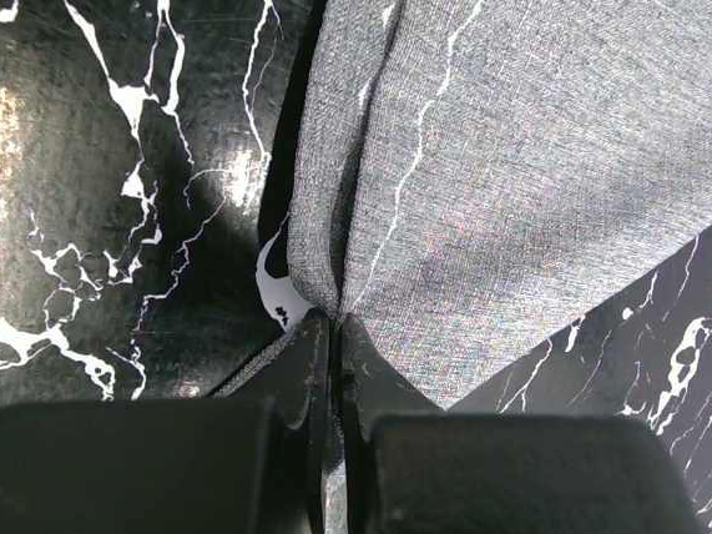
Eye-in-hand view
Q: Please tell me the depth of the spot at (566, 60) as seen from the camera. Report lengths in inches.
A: 6.3
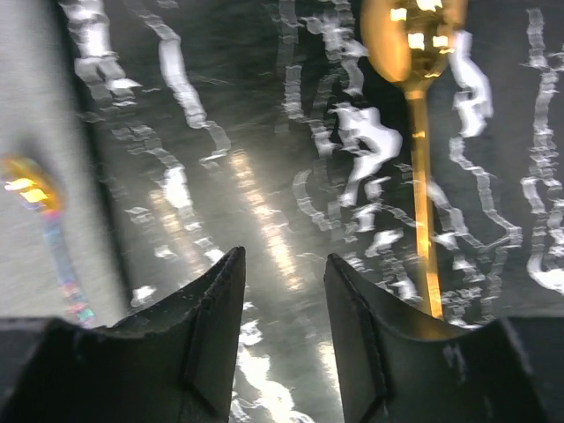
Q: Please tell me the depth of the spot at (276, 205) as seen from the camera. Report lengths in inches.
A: 8.6
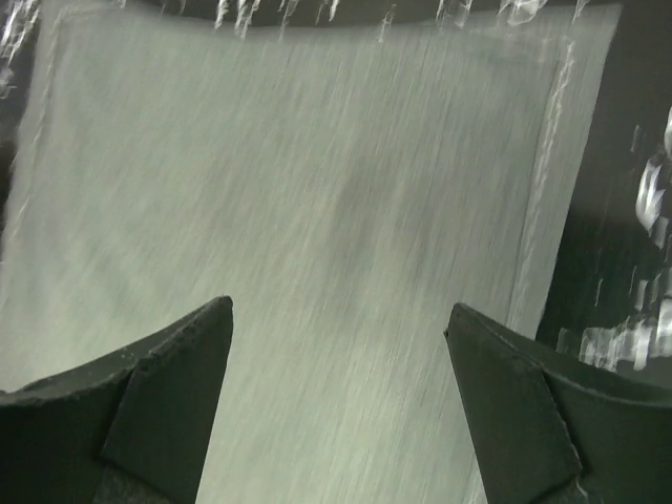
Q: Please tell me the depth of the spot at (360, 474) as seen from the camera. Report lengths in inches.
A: 11.6
